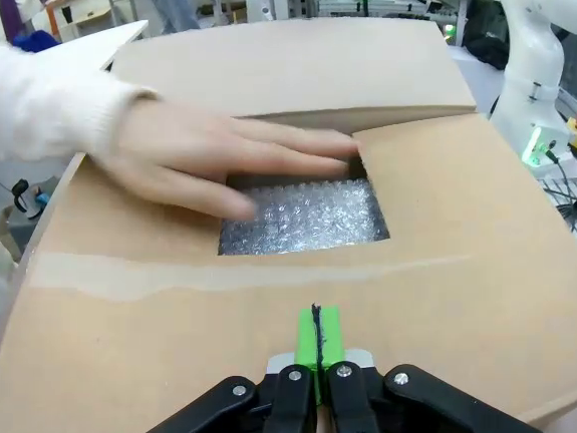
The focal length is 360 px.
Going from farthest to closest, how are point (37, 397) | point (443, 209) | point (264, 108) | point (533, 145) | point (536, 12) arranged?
point (533, 145)
point (536, 12)
point (264, 108)
point (443, 209)
point (37, 397)

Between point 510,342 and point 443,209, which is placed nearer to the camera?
point 510,342

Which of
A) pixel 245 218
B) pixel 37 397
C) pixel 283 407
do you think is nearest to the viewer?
pixel 283 407

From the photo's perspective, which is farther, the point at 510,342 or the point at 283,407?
the point at 510,342

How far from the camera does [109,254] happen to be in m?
0.189

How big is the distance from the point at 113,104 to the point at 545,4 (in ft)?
2.044

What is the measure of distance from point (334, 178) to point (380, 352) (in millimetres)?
142

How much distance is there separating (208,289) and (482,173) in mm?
192

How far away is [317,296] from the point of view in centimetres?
16.6

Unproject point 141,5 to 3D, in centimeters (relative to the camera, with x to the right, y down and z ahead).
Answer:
(-126.7, -184.8, 261.8)

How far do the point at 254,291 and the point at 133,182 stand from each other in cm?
10.6

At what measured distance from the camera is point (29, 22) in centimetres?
278.8

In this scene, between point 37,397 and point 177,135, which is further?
point 177,135

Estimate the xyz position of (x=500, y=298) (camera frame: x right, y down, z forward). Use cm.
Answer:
(10.5, 4.0, 15.6)

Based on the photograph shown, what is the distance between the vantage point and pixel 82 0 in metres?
2.716

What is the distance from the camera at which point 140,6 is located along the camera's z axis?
8.613ft

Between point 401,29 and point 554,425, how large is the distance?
376 mm

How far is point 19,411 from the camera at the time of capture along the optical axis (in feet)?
0.387

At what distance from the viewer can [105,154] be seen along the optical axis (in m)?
0.210

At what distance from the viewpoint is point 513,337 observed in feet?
0.461

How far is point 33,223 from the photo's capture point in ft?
3.485

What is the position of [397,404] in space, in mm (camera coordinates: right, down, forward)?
(31, 53, 90)

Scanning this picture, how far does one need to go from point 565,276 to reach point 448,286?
76mm
